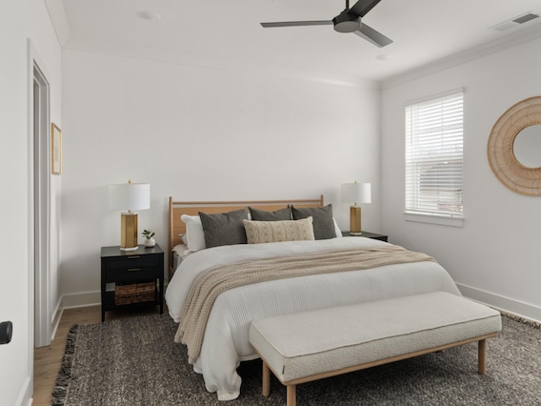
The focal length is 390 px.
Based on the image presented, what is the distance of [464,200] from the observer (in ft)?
13.8

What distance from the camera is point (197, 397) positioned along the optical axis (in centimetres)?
226

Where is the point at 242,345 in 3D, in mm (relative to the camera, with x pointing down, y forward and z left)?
(862, 2351, 169)

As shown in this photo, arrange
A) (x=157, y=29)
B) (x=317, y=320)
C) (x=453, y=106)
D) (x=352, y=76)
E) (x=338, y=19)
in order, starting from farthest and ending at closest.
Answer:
(x=352, y=76) > (x=453, y=106) > (x=157, y=29) > (x=338, y=19) > (x=317, y=320)

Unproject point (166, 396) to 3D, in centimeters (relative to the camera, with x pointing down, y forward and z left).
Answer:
(113, 228, 61)

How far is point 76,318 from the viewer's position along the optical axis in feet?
11.9

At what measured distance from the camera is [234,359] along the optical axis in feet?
7.59

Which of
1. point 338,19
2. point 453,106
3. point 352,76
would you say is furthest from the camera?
point 352,76

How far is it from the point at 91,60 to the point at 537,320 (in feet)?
16.2

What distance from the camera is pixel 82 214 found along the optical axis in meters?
3.96

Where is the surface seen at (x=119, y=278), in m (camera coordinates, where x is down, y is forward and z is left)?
(0.70, 3.60, 1.39)

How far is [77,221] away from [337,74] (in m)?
3.53

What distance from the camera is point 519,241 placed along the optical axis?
364cm

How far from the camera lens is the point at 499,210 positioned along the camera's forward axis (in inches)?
150

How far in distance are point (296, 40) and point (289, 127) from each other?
1.23 m

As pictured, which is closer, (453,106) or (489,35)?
(489,35)

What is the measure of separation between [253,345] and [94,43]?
3.38 m

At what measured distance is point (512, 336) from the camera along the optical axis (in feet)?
10.1

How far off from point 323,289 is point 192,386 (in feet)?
3.34

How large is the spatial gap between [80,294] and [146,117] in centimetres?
194

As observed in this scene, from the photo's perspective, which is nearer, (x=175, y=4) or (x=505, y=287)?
(x=175, y=4)

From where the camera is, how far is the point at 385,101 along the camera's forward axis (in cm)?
535
